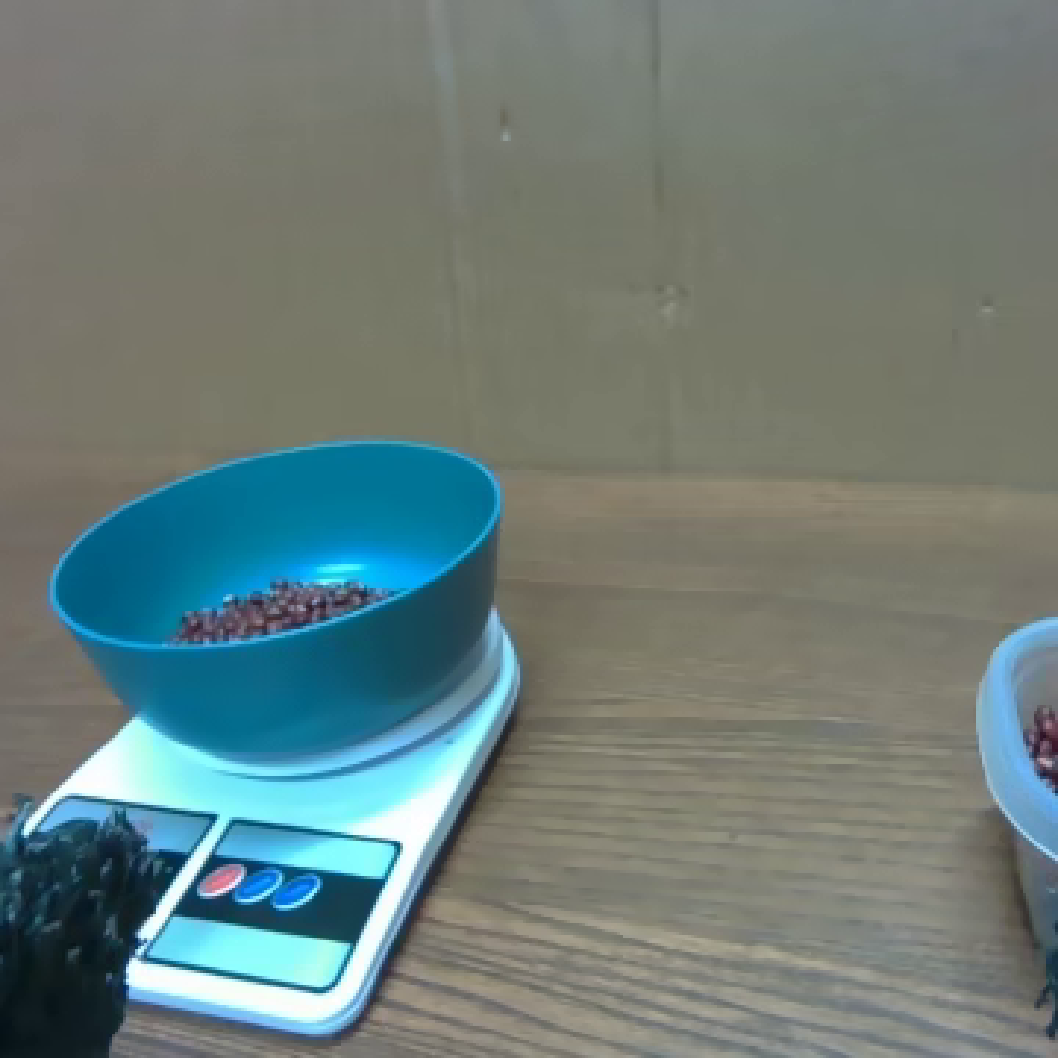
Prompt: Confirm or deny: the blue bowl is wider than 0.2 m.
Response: no

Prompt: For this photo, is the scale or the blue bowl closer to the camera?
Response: the scale

